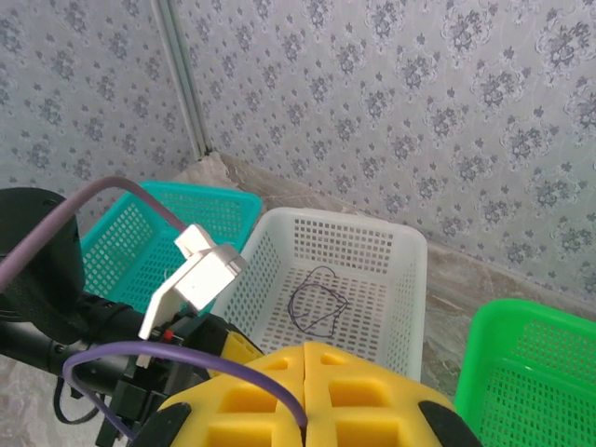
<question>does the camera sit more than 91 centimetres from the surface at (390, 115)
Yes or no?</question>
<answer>No.</answer>
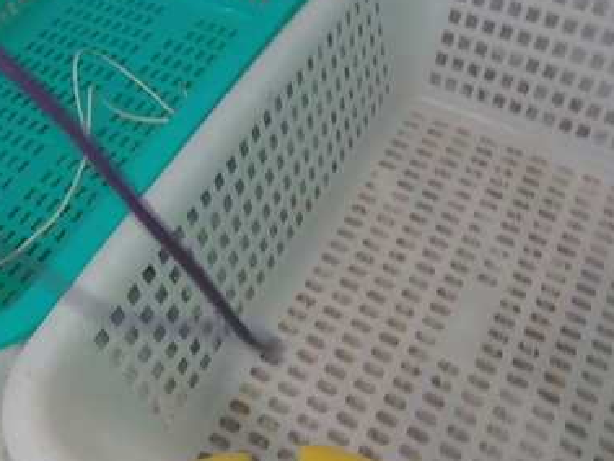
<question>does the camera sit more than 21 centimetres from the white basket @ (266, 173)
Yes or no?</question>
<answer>Yes.</answer>
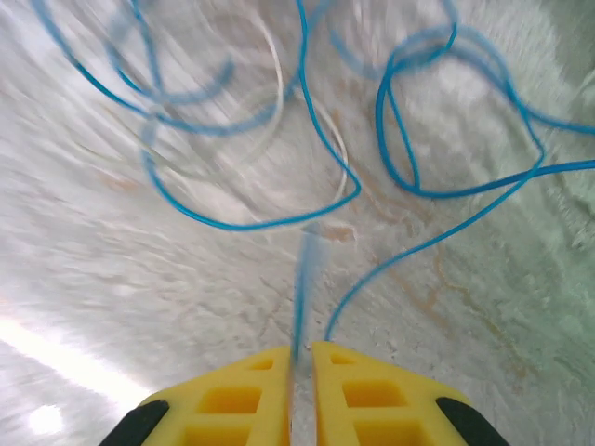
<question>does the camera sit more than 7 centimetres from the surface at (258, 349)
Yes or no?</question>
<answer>Yes.</answer>
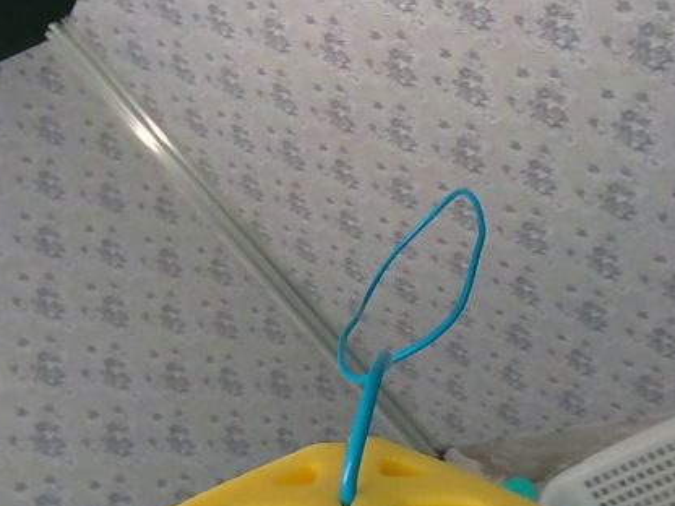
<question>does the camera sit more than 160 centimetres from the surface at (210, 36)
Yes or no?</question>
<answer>No.</answer>
